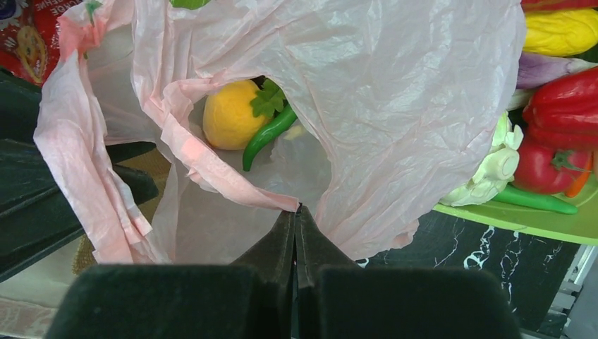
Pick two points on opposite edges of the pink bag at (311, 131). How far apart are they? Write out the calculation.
Physical size ~ 22.5 cm
Edges: (36, 131), (492, 131)
Size in the image = 492 - 36 = 456 px
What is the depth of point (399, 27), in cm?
16.5
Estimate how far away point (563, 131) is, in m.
0.297
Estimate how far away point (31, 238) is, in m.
0.130
